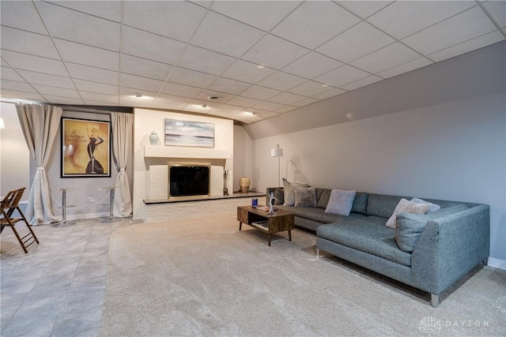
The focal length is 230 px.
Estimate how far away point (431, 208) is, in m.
2.90
